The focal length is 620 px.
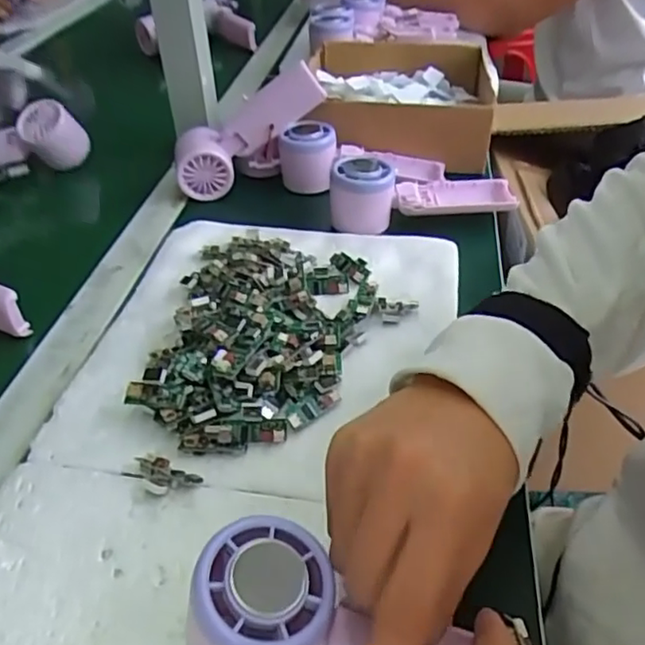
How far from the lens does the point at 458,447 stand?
0.25 meters

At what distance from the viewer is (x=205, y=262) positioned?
508mm

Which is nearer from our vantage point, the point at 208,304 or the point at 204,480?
the point at 204,480

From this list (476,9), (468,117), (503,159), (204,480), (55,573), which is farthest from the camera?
(476,9)

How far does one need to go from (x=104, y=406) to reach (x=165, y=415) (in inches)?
2.08

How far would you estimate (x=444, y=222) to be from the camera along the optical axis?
566 millimetres

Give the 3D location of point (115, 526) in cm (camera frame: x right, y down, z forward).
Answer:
(-10.9, 10.7, 32.9)

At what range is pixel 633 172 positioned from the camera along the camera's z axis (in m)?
0.37

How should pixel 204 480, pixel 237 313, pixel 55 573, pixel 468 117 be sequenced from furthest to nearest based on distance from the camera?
pixel 468 117 > pixel 237 313 > pixel 204 480 > pixel 55 573

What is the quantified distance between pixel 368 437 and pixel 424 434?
0.076 feet

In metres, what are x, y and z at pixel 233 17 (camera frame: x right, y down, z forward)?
(-0.134, -0.460, 0.941)

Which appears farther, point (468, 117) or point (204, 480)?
point (468, 117)

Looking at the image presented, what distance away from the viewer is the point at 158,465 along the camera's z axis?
35.3cm

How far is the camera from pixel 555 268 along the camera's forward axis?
0.33m

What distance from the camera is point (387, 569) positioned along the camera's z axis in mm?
229

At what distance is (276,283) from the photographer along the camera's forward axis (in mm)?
467

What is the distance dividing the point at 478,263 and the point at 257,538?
407 millimetres

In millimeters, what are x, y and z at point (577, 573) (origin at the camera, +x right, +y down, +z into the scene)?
(158, 155, 386)

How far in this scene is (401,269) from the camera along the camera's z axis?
1.634ft

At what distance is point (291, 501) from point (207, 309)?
0.15 meters

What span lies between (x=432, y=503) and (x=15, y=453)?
0.27m

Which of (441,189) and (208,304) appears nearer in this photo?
(208,304)

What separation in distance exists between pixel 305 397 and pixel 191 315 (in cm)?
9.9
